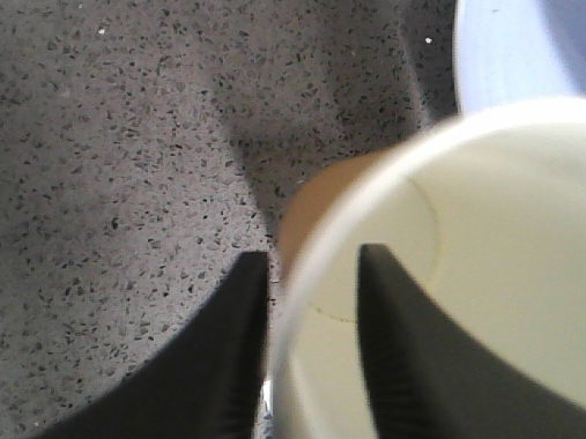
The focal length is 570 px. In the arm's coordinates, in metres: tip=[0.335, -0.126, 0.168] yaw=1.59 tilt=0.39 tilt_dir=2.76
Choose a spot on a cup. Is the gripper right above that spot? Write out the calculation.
Cup: pixel (538, 217)
Spot straight below the gripper: (269, 221)
Offset right in the picture ≈ 0.057 m
Offset up in the picture ≈ 0.013 m
Picture right, in the arm's axes = (cos(yaw), sin(yaw)) = (cos(1.59), sin(1.59)) = (-0.019, 1.000)
Picture up, in the arm's axes = (-sin(yaw), cos(yaw)) = (-1.000, -0.019)
Move = offset right · picture right + offset up · picture up = 0.057 · (-0.019, 1.000) + 0.013 · (-1.000, -0.019) = (-0.014, 0.057) m
Target = tip + move = (0.335, -0.126) + (-0.014, 0.057) = (0.321, -0.069) m
Distance to move = √((-0.014)² + 0.057²) = 0.059 m
Lined up (within 0.02 m)? 0.059 ≥ 0.02, so no
